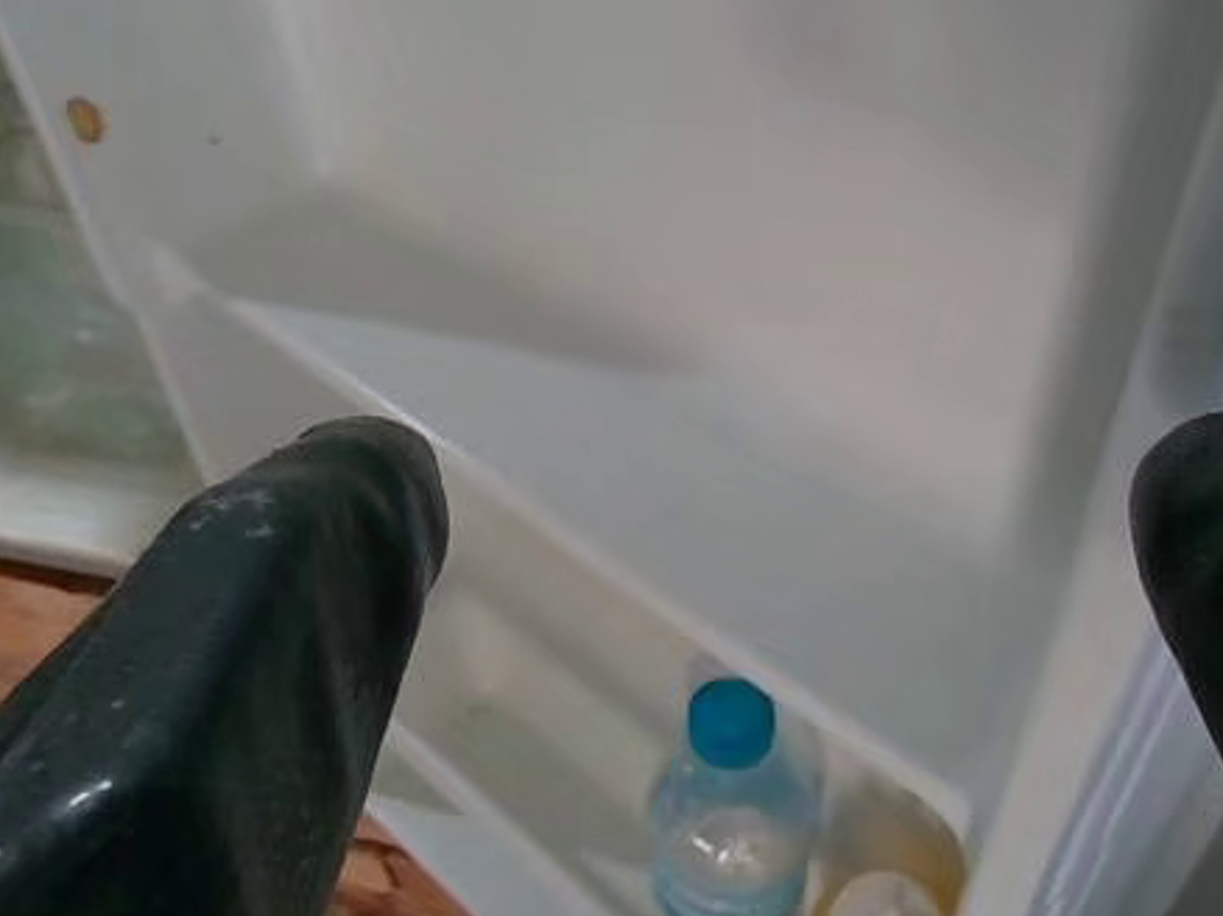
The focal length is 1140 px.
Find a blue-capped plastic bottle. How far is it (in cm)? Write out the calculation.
Location: (735, 805)
Endpoints: (654, 855), (808, 855)
Span in the image = 808 - 654 = 154 px
Physical span ≈ 6.1 cm
Depth = focal length · physical span / span in the image = 1140 · 6.1 / 154 = 45.2 cm
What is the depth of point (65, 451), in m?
0.933
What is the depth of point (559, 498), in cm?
30.8
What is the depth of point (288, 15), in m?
0.381
